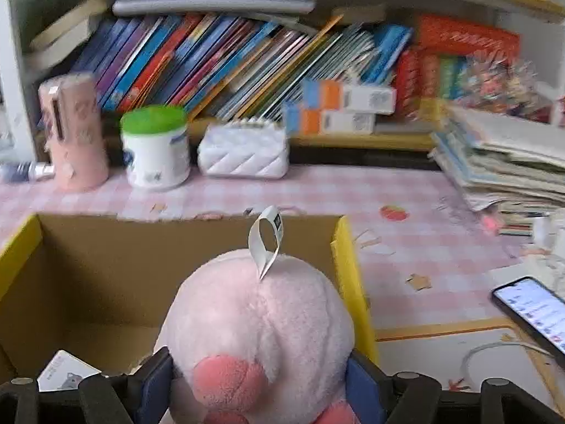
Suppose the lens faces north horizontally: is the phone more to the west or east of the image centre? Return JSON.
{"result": "east"}
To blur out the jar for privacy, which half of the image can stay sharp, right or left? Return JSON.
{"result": "right"}
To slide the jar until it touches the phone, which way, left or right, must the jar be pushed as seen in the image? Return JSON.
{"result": "right"}
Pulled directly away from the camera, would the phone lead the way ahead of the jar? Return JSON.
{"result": "no"}
